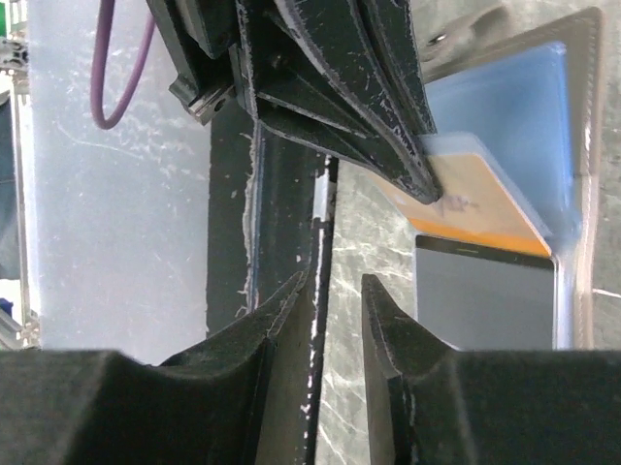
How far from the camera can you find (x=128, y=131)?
42.4 cm

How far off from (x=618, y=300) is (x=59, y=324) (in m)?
0.632

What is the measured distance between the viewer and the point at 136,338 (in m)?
0.454

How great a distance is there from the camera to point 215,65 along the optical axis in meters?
0.154

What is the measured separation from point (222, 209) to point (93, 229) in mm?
232

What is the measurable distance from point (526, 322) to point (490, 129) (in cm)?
7.8

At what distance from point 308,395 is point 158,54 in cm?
31.3

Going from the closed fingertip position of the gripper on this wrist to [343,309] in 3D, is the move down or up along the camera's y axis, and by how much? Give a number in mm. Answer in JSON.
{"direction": "down", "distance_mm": 33}

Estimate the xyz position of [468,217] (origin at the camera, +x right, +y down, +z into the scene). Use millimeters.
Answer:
(64, -6, 165)

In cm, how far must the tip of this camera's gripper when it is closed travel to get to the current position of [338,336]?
14.3

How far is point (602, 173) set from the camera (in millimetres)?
175

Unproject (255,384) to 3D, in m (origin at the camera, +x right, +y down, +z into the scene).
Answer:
(-0.009, 0.027, 0.075)

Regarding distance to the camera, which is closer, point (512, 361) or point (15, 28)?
point (512, 361)

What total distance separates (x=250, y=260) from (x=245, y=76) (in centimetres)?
19.5

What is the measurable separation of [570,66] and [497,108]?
28 mm

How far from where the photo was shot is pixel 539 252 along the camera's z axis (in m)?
0.149

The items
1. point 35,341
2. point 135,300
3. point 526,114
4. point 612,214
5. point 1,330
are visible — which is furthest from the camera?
point 1,330

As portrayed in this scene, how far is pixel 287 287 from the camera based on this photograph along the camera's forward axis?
0.424 feet

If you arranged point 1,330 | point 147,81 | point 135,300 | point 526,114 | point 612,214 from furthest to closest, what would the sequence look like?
point 1,330
point 135,300
point 147,81
point 612,214
point 526,114

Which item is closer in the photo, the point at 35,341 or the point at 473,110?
the point at 473,110

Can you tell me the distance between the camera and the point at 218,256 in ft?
1.141

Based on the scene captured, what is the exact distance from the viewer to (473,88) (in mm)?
164

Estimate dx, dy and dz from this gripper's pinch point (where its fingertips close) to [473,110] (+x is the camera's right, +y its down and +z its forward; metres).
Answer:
(0.058, -0.067, 0.016)

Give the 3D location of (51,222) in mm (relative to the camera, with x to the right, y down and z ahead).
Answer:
(-331, -13, 571)

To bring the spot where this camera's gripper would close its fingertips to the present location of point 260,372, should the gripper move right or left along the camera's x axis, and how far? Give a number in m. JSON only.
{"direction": "left", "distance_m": 0.018}

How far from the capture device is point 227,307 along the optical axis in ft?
1.140

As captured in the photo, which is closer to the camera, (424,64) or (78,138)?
(424,64)
